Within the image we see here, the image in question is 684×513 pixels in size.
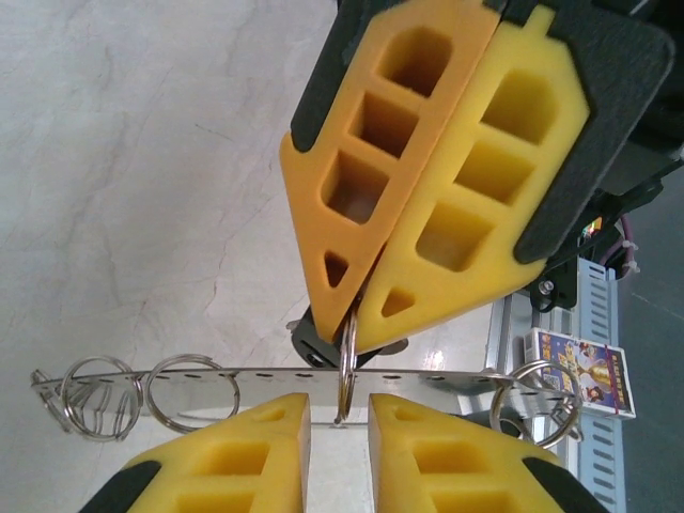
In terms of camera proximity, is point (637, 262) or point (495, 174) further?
point (637, 262)

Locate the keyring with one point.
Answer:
(236,395)

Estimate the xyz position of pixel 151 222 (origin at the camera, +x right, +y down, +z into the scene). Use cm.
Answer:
(-15.7, -3.0, 35.6)

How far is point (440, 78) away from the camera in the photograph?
68mm

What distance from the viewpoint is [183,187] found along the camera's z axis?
0.379m

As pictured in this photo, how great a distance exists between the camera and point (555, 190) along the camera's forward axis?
0.067 m

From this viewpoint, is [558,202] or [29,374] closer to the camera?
[558,202]

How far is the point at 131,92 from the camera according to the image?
41.8cm

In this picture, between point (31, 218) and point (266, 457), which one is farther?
point (31, 218)

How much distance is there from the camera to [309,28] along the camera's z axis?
0.528 m

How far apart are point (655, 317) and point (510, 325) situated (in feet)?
0.560

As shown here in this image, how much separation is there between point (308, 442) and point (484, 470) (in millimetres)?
37

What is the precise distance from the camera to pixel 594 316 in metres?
0.408

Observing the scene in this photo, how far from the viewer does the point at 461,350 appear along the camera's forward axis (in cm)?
36.2

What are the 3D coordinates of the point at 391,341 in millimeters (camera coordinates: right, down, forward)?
(10, 15, 77)

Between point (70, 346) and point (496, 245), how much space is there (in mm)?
321

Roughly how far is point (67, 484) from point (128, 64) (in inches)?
15.30

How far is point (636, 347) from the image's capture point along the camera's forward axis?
0.402 metres
